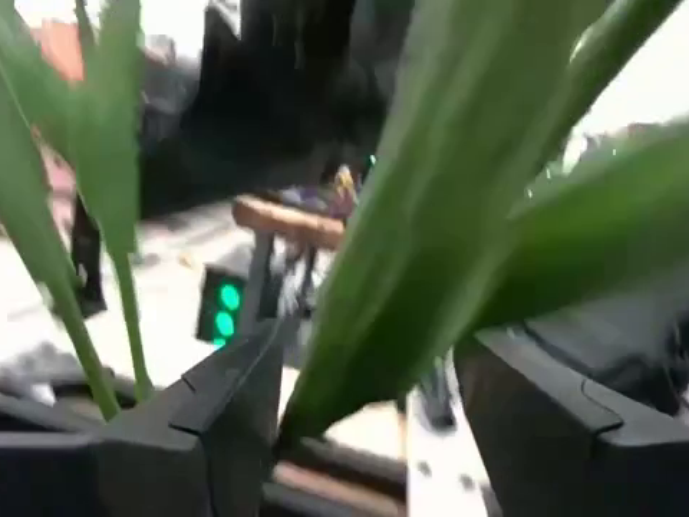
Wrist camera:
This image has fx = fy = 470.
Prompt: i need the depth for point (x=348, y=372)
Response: 9.0cm

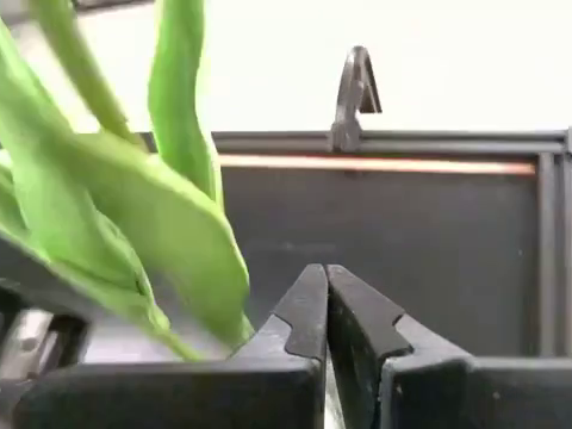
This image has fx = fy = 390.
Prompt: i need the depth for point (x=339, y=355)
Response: 8.7cm

